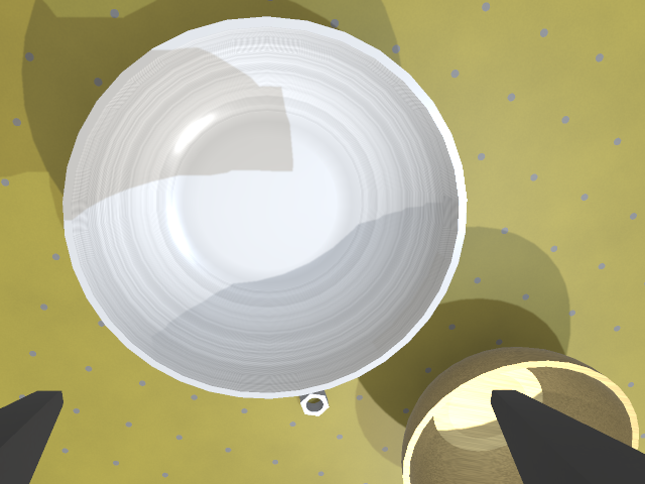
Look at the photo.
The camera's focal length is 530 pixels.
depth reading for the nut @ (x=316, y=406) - 27.1 centimetres
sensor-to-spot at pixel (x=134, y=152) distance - 20.2 centimetres
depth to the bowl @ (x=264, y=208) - 22.9 centimetres
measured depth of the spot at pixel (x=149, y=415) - 26.7 centimetres
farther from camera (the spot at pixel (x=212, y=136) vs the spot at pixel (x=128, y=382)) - The spot at pixel (x=128, y=382)
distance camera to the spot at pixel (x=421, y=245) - 22.2 centimetres
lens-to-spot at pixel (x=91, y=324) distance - 24.5 centimetres
